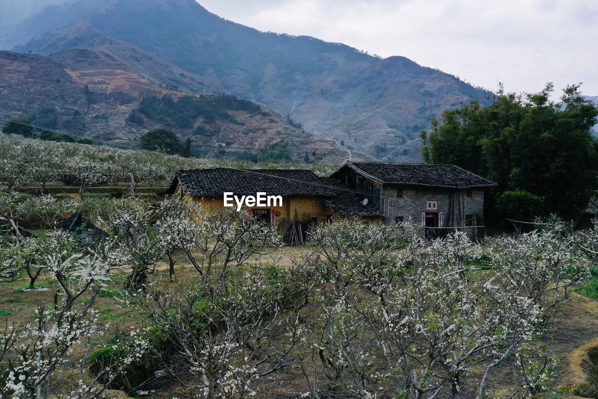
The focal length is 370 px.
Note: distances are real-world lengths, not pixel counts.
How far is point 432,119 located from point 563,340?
32.3 meters

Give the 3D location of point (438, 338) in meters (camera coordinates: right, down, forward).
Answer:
(2.65, 2.63, 6.99)

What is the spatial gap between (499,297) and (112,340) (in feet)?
33.6

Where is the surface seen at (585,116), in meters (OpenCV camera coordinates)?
(23.40, -6.79, 30.05)

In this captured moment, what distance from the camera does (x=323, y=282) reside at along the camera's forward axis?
11.1 m

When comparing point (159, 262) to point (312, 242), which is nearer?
point (312, 242)

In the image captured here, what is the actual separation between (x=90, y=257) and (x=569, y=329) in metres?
15.9

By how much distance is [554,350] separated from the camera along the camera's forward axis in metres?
11.7

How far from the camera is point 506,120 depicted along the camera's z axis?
33250mm

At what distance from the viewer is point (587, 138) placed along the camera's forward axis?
2884cm

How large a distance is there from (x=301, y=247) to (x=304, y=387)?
53.7 feet

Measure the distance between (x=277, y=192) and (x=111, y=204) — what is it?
11469 mm

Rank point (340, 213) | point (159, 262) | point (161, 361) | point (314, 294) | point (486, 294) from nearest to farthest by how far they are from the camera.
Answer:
point (486, 294), point (161, 361), point (314, 294), point (159, 262), point (340, 213)

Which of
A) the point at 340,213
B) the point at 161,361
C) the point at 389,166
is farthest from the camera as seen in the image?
the point at 389,166

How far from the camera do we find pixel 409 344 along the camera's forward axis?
7570 millimetres

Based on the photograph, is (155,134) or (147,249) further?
(155,134)

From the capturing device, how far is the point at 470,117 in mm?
36438

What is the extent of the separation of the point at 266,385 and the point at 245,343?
54.4 inches

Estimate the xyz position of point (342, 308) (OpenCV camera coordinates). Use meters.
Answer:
(0.98, 2.46, 8.34)

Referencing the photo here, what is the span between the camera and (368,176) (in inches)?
1130

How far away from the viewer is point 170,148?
74250 millimetres

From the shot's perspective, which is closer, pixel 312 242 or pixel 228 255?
pixel 228 255

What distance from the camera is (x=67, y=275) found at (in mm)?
8641
